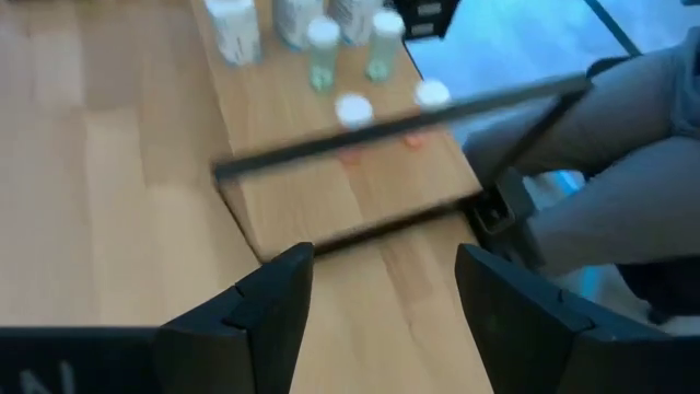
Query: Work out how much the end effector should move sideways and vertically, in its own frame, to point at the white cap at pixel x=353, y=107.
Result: Left by 0.010 m, up by 0.031 m
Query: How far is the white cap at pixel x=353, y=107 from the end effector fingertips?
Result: About 0.170 m
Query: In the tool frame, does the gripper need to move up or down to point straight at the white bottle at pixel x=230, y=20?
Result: Up
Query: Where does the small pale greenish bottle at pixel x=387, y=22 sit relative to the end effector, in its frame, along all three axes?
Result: Right by 0.018 m, up by 0.095 m, forward by 0.231 m
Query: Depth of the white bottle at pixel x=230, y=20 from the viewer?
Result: About 0.303 m
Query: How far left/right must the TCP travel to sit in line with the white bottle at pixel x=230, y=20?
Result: Left by 0.117 m
